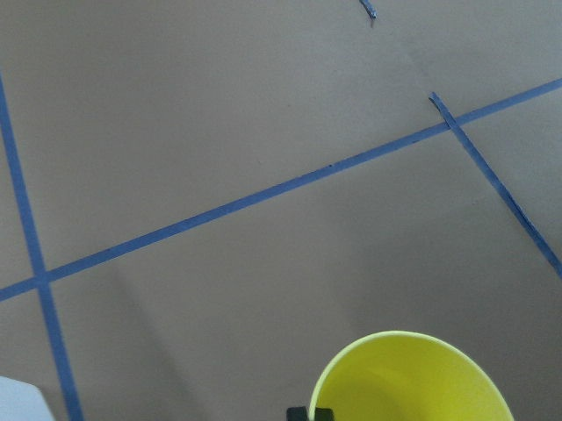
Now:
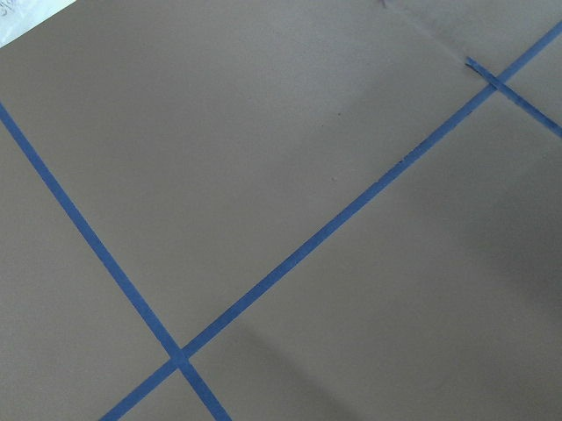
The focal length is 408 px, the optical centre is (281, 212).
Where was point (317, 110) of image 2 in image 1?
[270, 97]
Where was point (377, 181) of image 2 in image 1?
[300, 177]
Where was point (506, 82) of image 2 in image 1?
[461, 125]
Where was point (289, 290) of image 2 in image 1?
[173, 250]
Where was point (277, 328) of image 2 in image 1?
[147, 281]
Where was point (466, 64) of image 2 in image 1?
[429, 98]
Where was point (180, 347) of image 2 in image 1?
[46, 270]
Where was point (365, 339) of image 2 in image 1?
[227, 319]
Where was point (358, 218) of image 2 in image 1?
[268, 205]
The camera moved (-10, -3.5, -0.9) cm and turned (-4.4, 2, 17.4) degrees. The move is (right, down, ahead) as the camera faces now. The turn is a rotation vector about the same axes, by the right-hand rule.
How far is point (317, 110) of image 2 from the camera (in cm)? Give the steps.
Same point in image 1: (270, 97)
Lens distortion: small
Corrected for the turn = (270, 97) rotated by (4.4, -2, -17.4) degrees = (216, 73)
Disparity in x = 216 - 317 = -101 px
Pixels from centre = 216 - 281 = -65 px
Depth = (focal length * move right - pixels from centre * move ahead) / disparity = (408 * (-10) - (-65) * (-0.9)) / (-101) = (-4080 - 58.5) / (-101) = -4138.5 / (-101) = 41.0 cm
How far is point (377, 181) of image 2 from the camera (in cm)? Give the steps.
Same point in image 1: (300, 177)
Lens distortion: small
Corrected for the turn = (300, 177) rotated by (4.4, -2, -17.4) degrees = (270, 144)
Disparity in x = 270 - 377 = -107 px
Pixels from centre = 270 - 281 = -11 px
Depth = (focal length * move right - pixels from centre * move ahead) / disparity = (408 * (-10) - (-11) * (-0.9)) / (-107) = (-4080 - 9.9) / (-107) = -4089.9 / (-107) = 38.2 cm
